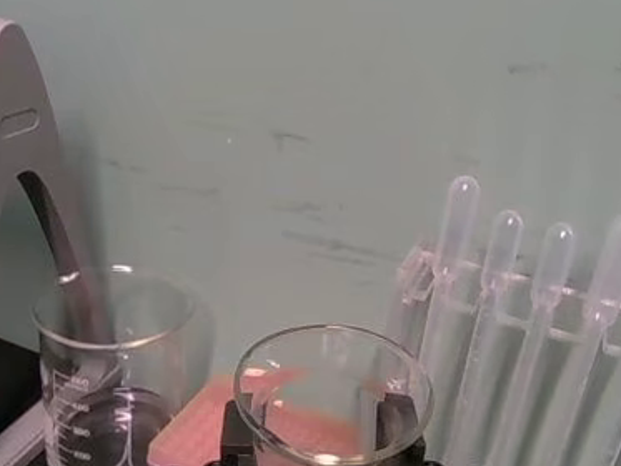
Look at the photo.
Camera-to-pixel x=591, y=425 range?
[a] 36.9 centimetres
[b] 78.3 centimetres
[a] 36.9 centimetres

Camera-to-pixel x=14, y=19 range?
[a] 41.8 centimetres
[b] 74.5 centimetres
[a] 41.8 centimetres

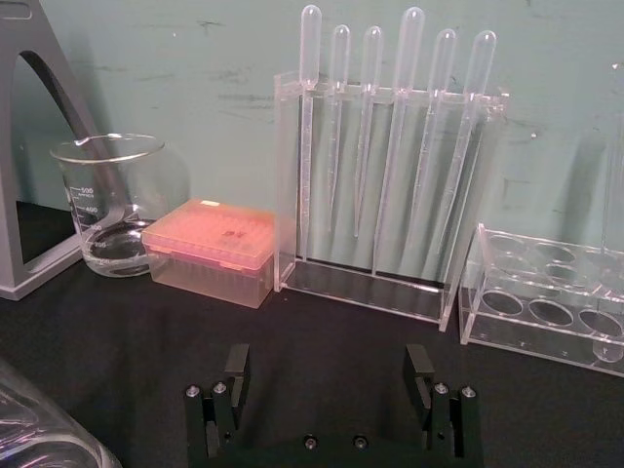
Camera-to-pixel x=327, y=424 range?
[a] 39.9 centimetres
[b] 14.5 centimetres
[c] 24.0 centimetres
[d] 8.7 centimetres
[c] 24.0 centimetres

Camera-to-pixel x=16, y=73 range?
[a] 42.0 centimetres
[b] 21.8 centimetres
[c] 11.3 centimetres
[a] 42.0 centimetres

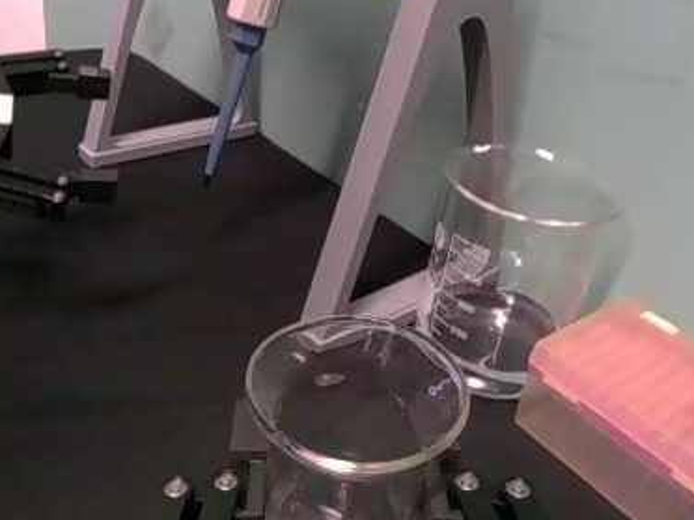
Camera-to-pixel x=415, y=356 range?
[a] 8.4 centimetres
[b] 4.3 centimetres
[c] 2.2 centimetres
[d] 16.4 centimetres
[d] 16.4 centimetres

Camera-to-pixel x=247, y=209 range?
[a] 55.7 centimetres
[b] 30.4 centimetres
[a] 55.7 centimetres

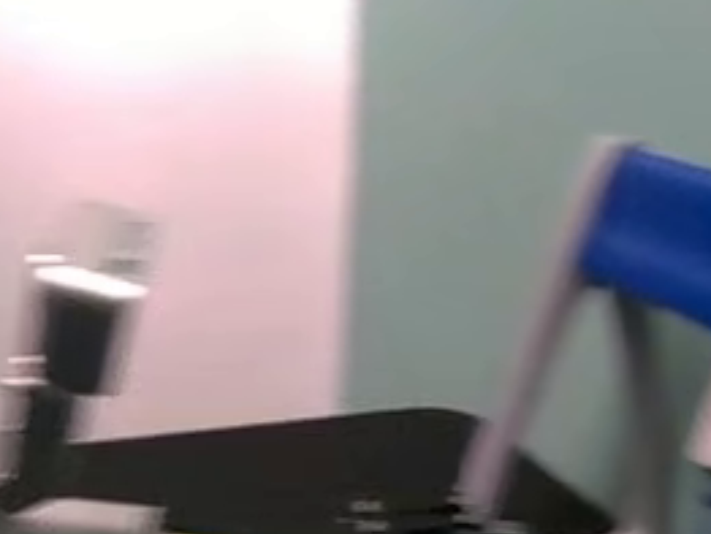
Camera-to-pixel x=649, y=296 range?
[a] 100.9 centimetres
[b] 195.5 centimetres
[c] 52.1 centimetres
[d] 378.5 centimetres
[c] 52.1 centimetres

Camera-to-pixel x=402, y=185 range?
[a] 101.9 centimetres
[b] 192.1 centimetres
[a] 101.9 centimetres

